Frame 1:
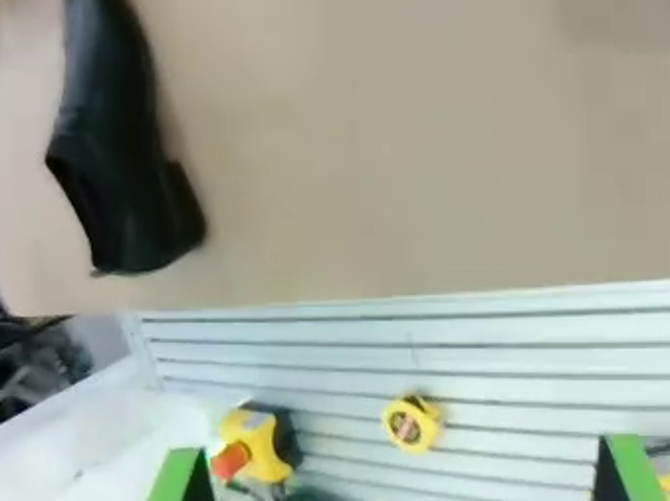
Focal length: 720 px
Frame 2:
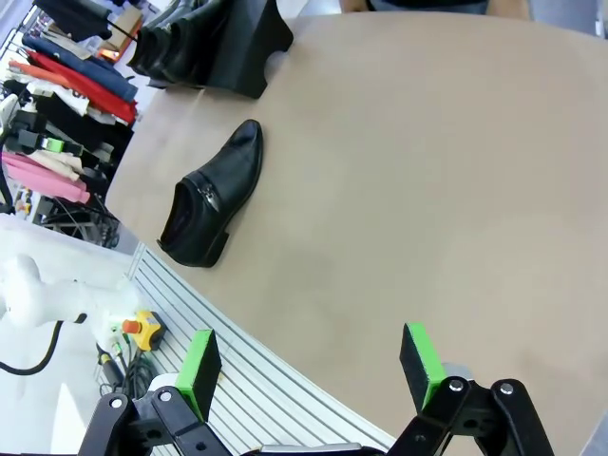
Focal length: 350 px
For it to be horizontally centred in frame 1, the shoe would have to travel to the right.
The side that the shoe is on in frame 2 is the left.
